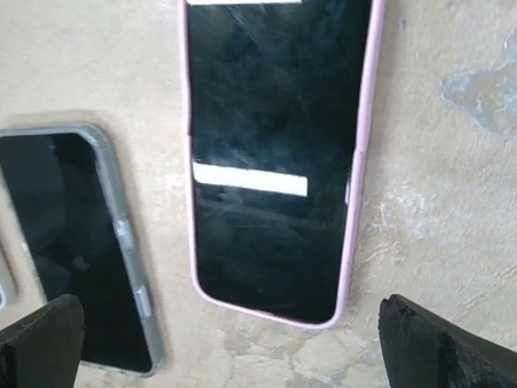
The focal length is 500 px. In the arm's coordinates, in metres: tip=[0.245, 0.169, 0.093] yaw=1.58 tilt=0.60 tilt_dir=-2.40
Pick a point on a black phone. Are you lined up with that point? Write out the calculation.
Black phone: at (279, 25)
Spot straight below the gripper: (305, 220)
Error right in the image ≈ -0.013 m
Error up in the image ≈ 0.075 m
Image right, in the arm's axes = (cos(yaw), sin(yaw)) = (cos(1.58), sin(1.58)) = (-0.009, 1.000)
Image up, in the arm's axes = (-sin(yaw), cos(yaw)) = (-1.000, -0.009)
Move = error right × image right + error up × image up = -0.013 × (-0.009, 1.000) + 0.075 × (-1.000, -0.009) = (-0.075, -0.014) m
Target = tip + move = (0.245, 0.169) + (-0.075, -0.014) = (0.170, 0.155) m
Length of the move = √((-0.075)² + (-0.014)²) = 0.076 m
Lined up (within 0.02 m)? 0.076 ≥ 0.02, so no
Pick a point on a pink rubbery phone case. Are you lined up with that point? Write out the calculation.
Pink rubbery phone case: at (360, 134)
Spot straight below the gripper: (305, 220)
Error right in the image ≈ 0.019 m
Error up in the image ≈ 0.039 m
Image right, in the arm's axes = (cos(yaw), sin(yaw)) = (cos(1.58), sin(1.58)) = (-0.009, 1.000)
Image up, in the arm's axes = (-sin(yaw), cos(yaw)) = (-1.000, -0.009)
Move = error right × image right + error up × image up = 0.019 × (-0.009, 1.000) + 0.039 × (-1.000, -0.009) = (-0.039, 0.019) m
Target = tip + move = (0.245, 0.169) + (-0.039, 0.019) = (0.206, 0.188) m
Length of the move = √((-0.039)² + 0.019²) = 0.043 m
Lined up (within 0.02 m)? 0.043 ≥ 0.02, so no
